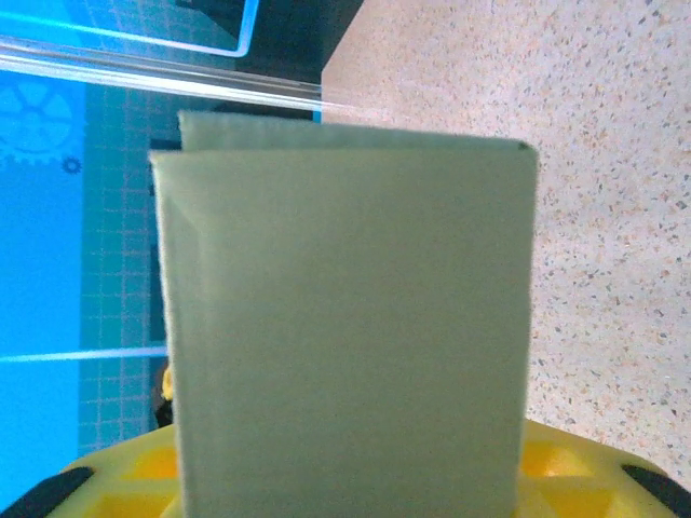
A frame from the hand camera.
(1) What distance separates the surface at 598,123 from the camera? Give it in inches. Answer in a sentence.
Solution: From where the picture was taken, the surface at 598,123 is about 9.3 inches away.
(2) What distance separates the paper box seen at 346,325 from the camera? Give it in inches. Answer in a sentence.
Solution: From where the picture was taken, the paper box seen at 346,325 is about 2.0 inches away.
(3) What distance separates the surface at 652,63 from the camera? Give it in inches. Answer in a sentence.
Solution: From where the picture was taken, the surface at 652,63 is about 8.2 inches away.
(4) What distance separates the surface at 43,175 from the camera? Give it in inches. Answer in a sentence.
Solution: From where the picture was taken, the surface at 43,175 is about 28.0 inches away.
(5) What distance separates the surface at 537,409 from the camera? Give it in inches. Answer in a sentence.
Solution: From where the picture was taken, the surface at 537,409 is about 10.9 inches away.
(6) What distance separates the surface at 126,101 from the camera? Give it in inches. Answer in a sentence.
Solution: From where the picture was taken, the surface at 126,101 is about 29.9 inches away.
